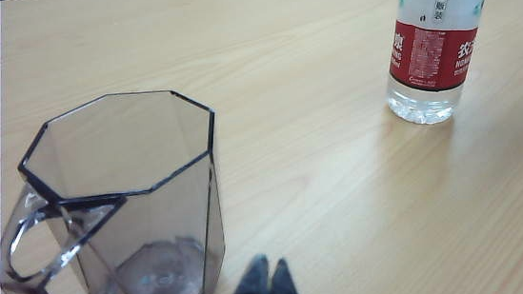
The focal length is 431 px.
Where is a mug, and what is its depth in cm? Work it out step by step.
Location: (118, 204)
Edges: (13, 209), (220, 209)
Span in the image = 220 - 13 = 207 px
Real span ~ 8.4 cm
Depth = focal length * real span / span in the image = 431 * 8.4 / 207 = 17.5 cm
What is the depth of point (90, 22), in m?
0.562
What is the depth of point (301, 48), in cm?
50.9
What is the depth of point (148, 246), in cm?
18.1
